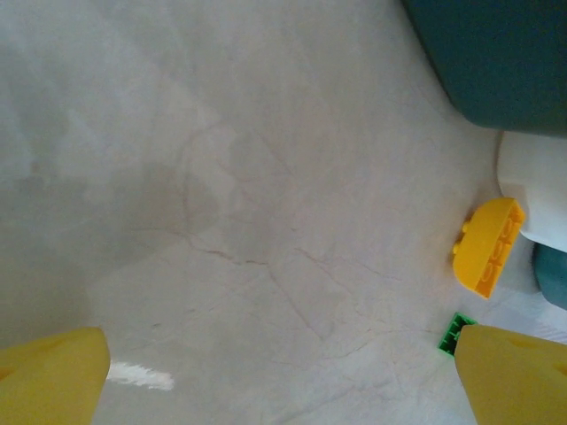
Does the green lego at (447, 344) have to move farther from or closer to the camera to get to the dark teal plastic tub at (497, 52)?
closer
With respect to the image's vertical axis, is the green lego at (447, 344) displaced down or up from the dark teal plastic tub at (497, 52)?
down
To avoid a collision with the yellow-orange lego at (491, 232), should the gripper sidestep left or right?
left
Is the white container at (532, 161) beyond a 42 centimetres straight-line reach from the fingertips of the gripper?
no
Is the green lego at (447, 344) to the left of the parallel jaws?
no
Against the dark teal plastic tub at (497, 52) as a reference, what is the depth of the yellow-orange lego at (491, 232) relative to the camera? Answer farther or closer.
farther
